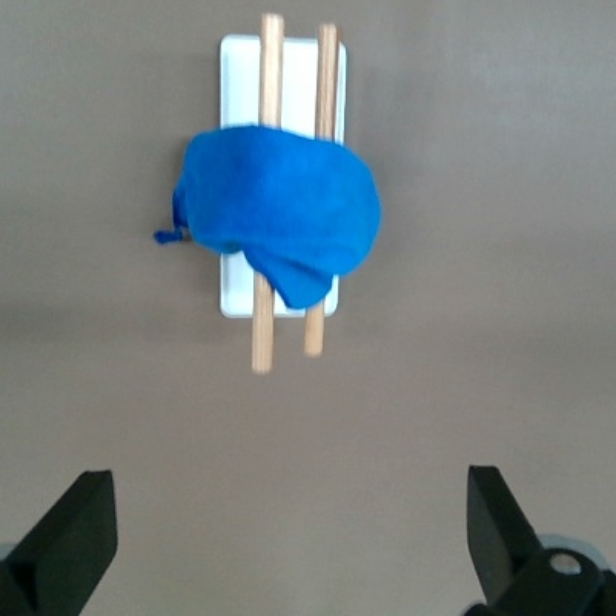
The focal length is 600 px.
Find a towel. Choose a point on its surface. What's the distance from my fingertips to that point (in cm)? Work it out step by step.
Where the fingertips would meet: pixel (294, 479), depth: about 16.4 cm
Towel: pixel (284, 197), depth: about 38.7 cm
Forward = object depth - fingertip depth = 38.7 - 16.4 = 22.3 cm
Right of the fingertips: about -2.0 cm
Down from the fingertips: about -9.9 cm
Straight-line distance = sqrt(forward^2 + right^2 + down^2) = sqrt(22.3^2 + (-2.0)^2 + (-9.9)^2) = 24.5 cm
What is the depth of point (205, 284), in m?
0.534
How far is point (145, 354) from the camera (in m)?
0.538
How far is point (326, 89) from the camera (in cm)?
41.2
